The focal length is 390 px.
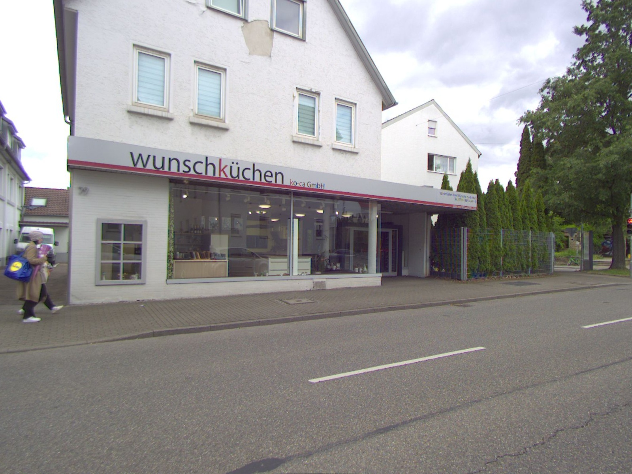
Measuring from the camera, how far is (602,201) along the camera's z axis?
23804mm

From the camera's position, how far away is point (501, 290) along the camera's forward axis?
40.8 feet

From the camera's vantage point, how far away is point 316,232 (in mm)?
16089

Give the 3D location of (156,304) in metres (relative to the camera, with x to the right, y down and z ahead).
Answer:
(-3.60, 1.47, 8.79)

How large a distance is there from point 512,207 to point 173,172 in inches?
605

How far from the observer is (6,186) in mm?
25619

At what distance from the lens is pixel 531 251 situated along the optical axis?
18.8 metres

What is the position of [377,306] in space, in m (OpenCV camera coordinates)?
(1.53, 1.65, 9.57)

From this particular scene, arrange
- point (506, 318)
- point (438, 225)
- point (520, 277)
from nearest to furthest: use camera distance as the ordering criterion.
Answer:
point (506, 318)
point (520, 277)
point (438, 225)

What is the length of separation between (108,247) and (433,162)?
2837cm

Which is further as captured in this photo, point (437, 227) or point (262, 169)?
point (437, 227)

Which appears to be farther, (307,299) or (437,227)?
(437,227)

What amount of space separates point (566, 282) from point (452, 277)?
13.6 feet

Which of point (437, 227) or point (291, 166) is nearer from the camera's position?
point (291, 166)

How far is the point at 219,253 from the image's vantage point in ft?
36.7

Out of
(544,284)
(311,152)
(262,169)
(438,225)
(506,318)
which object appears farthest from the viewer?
(438,225)

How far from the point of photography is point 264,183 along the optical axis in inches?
422

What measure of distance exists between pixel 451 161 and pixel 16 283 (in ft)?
105

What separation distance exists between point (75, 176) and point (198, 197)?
638 centimetres

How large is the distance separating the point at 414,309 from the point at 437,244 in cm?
849

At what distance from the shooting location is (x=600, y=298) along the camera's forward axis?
36.8 feet

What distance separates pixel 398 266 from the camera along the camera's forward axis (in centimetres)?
1816

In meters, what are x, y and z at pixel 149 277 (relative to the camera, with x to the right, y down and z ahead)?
(-4.11, 0.96, 9.63)
